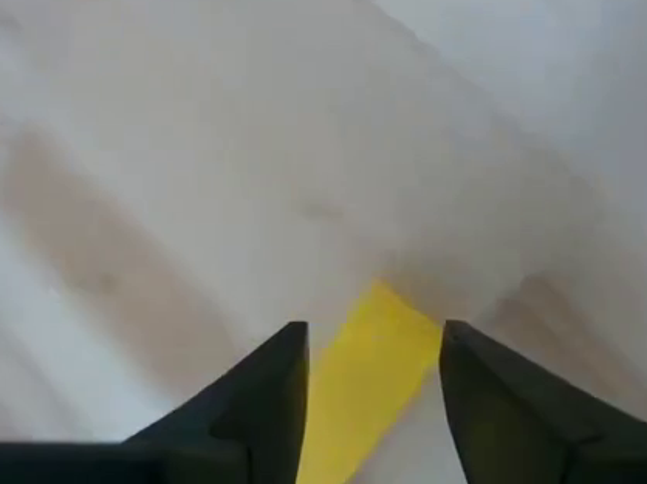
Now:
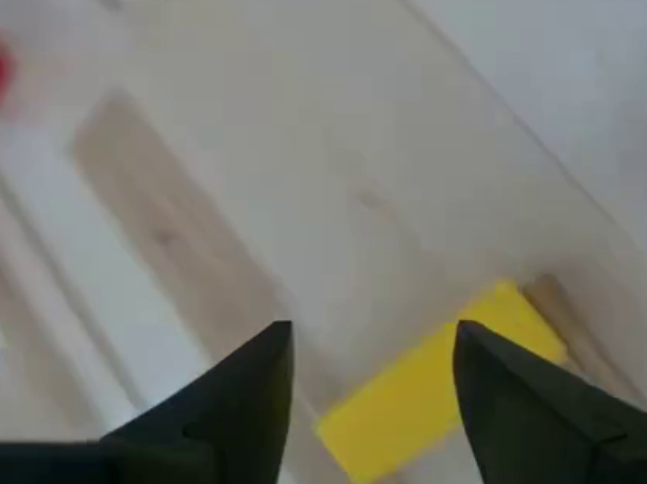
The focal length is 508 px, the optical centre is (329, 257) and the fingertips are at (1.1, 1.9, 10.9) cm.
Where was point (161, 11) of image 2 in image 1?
[63, 29]
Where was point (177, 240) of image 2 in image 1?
[113, 281]
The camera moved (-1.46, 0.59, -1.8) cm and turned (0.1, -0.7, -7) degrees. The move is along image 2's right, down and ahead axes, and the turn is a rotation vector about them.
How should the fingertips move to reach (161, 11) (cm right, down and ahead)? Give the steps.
In image 1: (63, 29)
Lens distortion: small
Corrected for the turn = (63, 29) rotated by (-0.1, 0.7, 7) degrees = (100, 1)
Shift in x = 100 − 161 = -61 px
Pixels from centre = 100 − 329 = -229 px
Depth = (focal length × move right − pixels from centre × move ahead) / shift = (508 × (-1.46) − (-229) × (-1.8)) / (-61) = (-741.68 − 412.2) / (-61) = -1153.88 / (-61) = 18.9 cm
Right of the camera ≈ -6.3 cm
Down from the camera ≈ -9.3 cm
From the fingertips = (right, down, depth) − fingertips = (-6.3, -9.3, 18.9) − (1.1, 1.9, 10.9) = (-7.4, -11.2, 8.0) cm
Between the fingers? no
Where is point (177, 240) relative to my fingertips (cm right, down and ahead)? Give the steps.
In image 1: (113, 281)
Lens distortion: small
Corrected for the turn = (113, 281) rotated by (-0.1, 0.7, 7) degrees = (119, 256)
Shift in x = 119 − 177 = -58 px
Pixels from centre = 119 − 329 = -210 px
Depth = (focal length × move right − pixels from centre × move ahead) / shift = (508 × (-1.46) − (-210) × (-1.8)) / (-58) = (-741.68 − 378) / (-58) = -1119.68 / (-58) = 19.3 cm
Right of the camera = (x − centre x) × depth / focal length = (177 − 329) × 19.3 / 508 = -5.8 cm
Down from the camera = (y − centre y) × depth / focal length = (240 − 257) × 19.3 / 508 = -0.6 cm
From the fingertips = (right, down, depth) − fingertips = (-5.8, -0.6, 19.3) − (1.1, 1.9, 10.9) = (-6.9, -2.5, 8.4) cm
Between the fingers? no
